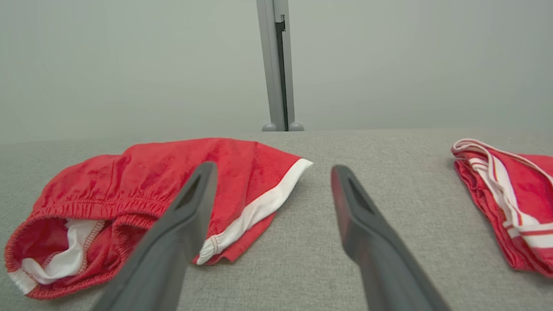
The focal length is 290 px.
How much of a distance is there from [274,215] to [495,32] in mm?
633

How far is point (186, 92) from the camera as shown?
0.759m

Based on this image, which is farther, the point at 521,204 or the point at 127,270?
the point at 521,204

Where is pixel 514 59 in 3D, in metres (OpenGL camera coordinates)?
(0.510, 0.207, -0.609)

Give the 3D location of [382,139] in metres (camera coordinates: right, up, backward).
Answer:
(0.151, 0.024, -0.414)

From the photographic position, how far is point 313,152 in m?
0.394

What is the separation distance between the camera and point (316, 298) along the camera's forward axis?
0.211 m

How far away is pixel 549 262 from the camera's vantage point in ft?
0.637

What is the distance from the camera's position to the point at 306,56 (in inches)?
26.56

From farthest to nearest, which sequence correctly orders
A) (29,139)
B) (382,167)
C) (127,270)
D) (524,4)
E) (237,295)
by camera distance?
(29,139) → (524,4) → (382,167) → (237,295) → (127,270)

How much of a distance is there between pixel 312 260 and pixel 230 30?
0.587 m

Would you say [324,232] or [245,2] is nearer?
[324,232]

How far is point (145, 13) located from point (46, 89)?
41.2cm

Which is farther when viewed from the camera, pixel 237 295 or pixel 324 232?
pixel 324 232

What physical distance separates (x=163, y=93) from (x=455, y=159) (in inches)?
26.99

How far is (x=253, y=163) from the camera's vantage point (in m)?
0.299

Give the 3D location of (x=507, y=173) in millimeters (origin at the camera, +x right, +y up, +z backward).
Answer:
(231, -18, -286)

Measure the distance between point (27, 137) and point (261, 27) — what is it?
2.799ft

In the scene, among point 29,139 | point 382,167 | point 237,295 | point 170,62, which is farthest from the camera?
point 29,139

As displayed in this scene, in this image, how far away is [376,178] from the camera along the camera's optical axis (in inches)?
12.85

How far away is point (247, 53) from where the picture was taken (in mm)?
688

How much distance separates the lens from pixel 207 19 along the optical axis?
2.176 ft

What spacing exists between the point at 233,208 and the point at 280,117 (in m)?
0.535
